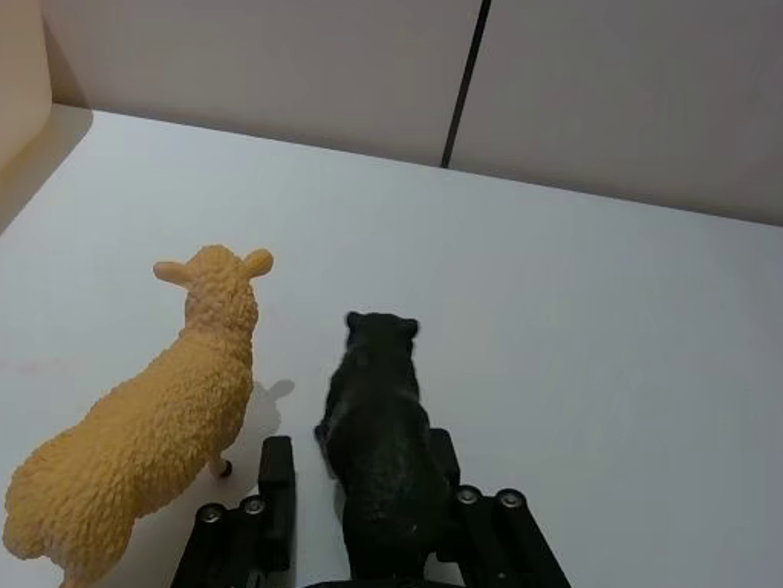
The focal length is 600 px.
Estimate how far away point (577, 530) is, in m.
0.186
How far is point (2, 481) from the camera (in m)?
0.171
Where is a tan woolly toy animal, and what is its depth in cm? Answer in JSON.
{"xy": [107, 472], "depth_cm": 12.3}
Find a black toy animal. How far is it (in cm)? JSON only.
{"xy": [372, 431], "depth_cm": 14.9}
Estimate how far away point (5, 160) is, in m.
0.267
